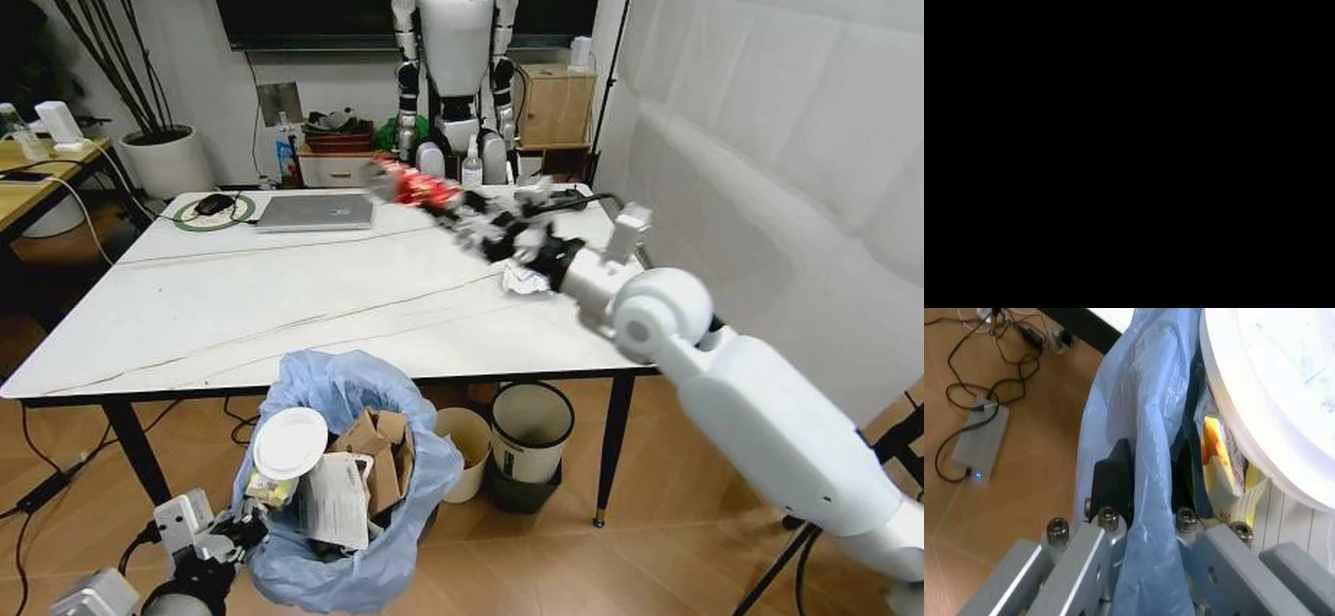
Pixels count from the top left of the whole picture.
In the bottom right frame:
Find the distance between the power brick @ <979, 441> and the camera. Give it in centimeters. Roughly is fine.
Somewhere near 92 centimeters.
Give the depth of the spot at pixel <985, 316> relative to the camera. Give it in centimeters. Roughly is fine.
It's roughly 116 centimeters from the lens.
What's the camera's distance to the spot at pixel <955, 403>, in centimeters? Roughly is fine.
Approximately 96 centimeters.
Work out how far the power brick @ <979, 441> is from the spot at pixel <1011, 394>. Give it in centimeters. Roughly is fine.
Somewhere around 27 centimeters.
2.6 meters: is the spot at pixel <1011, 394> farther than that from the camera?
nope
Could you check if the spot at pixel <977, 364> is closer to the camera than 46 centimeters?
nope
